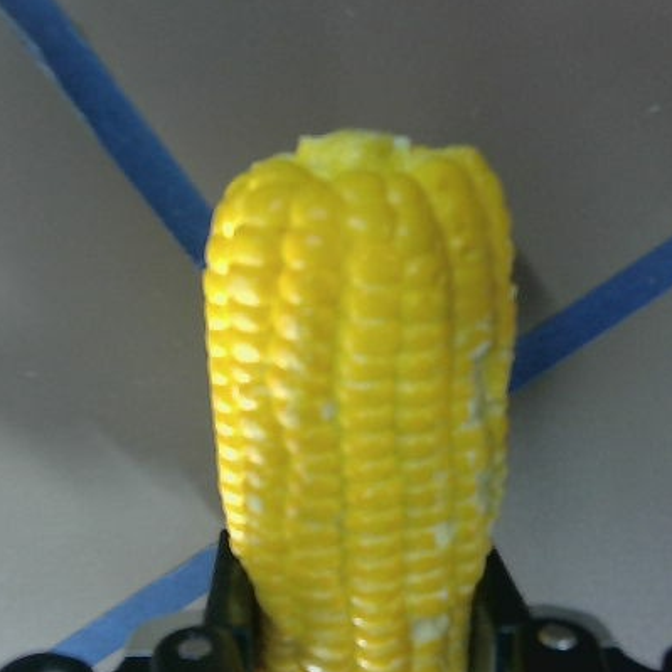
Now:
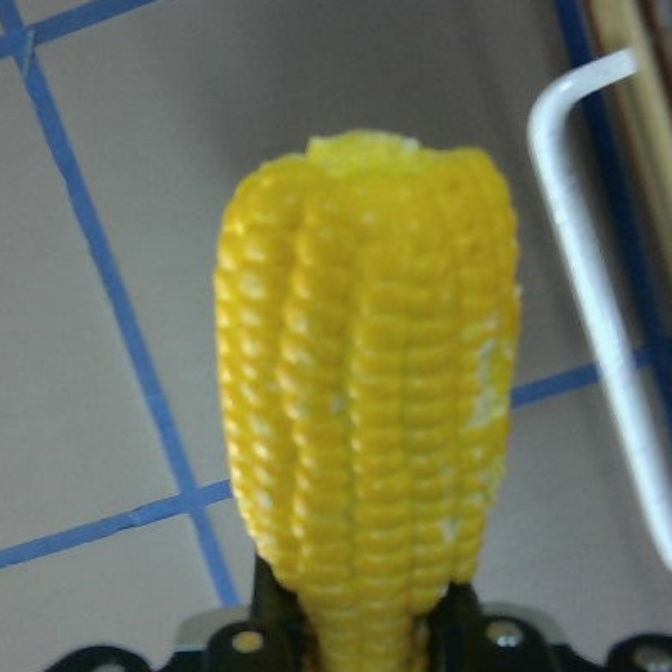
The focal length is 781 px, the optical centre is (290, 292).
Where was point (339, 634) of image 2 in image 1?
moved
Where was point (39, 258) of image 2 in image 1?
out of view
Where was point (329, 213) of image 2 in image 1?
moved
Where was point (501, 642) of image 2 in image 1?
on the gripper
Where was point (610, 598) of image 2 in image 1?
out of view
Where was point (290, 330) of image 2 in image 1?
moved
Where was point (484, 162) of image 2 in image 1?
moved
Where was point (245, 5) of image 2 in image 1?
out of view
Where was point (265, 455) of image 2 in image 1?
moved
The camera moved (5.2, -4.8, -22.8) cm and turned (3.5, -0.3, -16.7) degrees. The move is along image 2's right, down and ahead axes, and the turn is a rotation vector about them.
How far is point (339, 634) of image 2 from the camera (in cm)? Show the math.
In image 1: it moved, so can't triangulate
Depth ~ 13.6 cm
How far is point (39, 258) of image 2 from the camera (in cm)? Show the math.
In image 1: out of view, so can't triangulate
Depth ~ 37.8 cm
